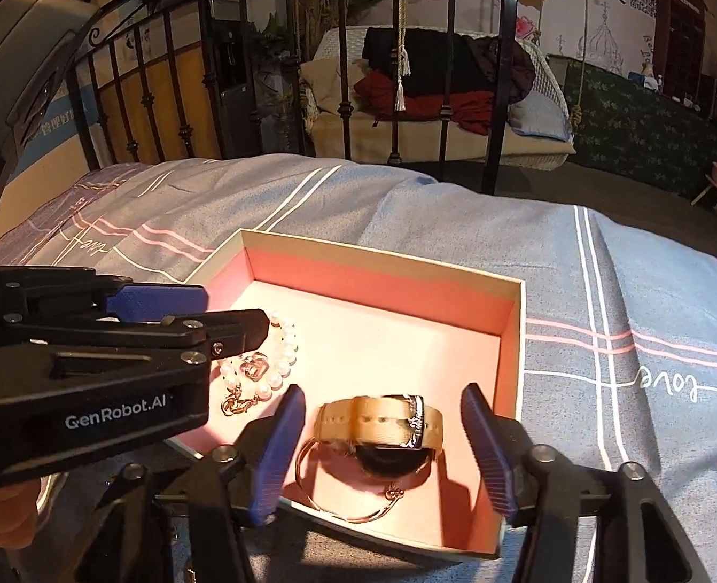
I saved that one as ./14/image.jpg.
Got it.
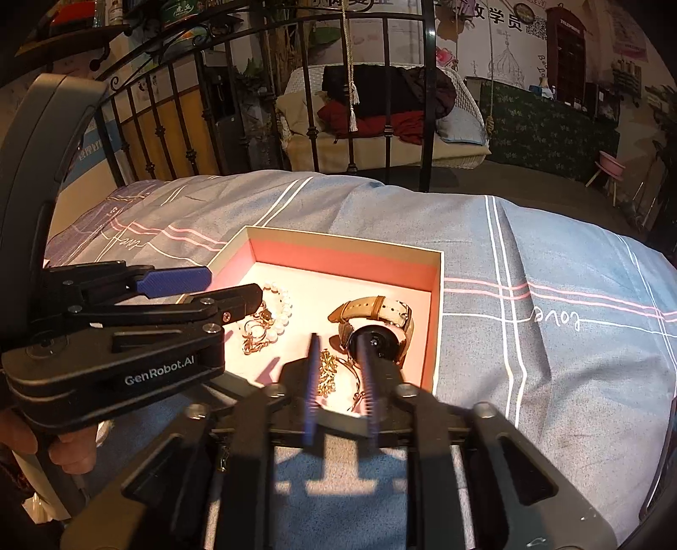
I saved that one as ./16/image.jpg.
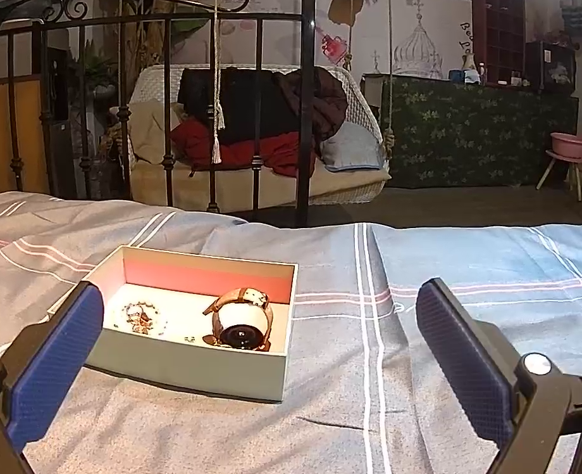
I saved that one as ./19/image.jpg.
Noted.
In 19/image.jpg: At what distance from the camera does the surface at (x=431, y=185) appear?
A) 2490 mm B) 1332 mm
A
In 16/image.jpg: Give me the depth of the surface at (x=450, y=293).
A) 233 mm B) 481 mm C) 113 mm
A
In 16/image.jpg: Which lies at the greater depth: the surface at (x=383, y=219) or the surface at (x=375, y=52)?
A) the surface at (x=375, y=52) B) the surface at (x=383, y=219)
A
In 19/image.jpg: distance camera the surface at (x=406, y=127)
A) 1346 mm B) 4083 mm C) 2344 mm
C
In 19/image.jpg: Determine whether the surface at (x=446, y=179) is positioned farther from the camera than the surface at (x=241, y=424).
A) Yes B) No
A
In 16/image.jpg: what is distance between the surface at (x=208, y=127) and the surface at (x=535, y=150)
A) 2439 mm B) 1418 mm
A
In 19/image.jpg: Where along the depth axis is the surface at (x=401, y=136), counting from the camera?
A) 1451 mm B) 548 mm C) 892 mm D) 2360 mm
D
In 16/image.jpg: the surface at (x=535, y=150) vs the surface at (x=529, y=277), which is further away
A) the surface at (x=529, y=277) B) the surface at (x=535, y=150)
B
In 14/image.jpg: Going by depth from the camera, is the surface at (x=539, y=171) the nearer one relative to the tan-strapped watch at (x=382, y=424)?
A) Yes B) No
B
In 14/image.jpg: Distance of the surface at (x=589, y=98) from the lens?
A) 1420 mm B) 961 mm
A
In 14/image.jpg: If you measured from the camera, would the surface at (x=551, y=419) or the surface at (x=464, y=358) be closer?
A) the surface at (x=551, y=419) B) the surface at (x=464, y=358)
A
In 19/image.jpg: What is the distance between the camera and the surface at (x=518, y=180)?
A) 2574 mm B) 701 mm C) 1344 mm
A
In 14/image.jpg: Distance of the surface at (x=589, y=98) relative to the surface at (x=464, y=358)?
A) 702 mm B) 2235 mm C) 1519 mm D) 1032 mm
B
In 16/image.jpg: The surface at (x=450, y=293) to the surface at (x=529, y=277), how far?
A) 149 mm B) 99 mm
B
